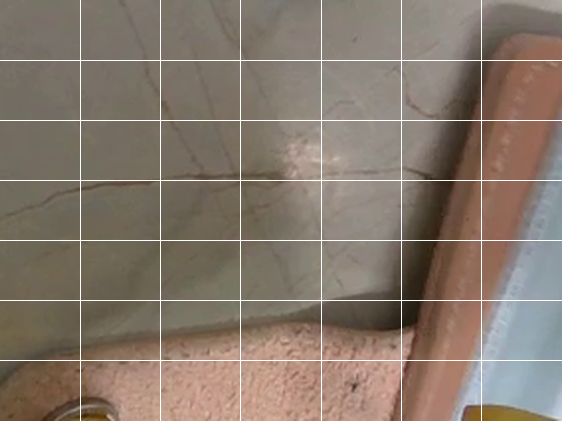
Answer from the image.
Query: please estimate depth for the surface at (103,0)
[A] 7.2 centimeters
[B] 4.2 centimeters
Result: [A] 7.2 centimeters
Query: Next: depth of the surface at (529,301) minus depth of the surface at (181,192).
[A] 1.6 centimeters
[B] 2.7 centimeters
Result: [B] 2.7 centimeters
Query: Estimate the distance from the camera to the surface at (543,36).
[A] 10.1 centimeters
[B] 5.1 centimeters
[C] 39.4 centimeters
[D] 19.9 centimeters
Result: [A] 10.1 centimeters
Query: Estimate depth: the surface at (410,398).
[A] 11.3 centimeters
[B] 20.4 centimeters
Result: [A] 11.3 centimeters
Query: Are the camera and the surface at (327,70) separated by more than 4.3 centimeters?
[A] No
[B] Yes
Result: [B] Yes
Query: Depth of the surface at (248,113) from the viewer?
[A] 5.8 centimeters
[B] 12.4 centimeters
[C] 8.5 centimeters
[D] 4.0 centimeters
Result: [C] 8.5 centimeters
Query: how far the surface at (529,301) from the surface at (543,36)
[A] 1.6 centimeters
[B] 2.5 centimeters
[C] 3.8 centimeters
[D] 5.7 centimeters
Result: [C] 3.8 centimeters
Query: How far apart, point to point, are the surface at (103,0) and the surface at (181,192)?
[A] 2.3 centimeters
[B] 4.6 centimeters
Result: [A] 2.3 centimeters
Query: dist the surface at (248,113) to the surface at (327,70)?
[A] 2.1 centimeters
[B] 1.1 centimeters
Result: [B] 1.1 centimeters
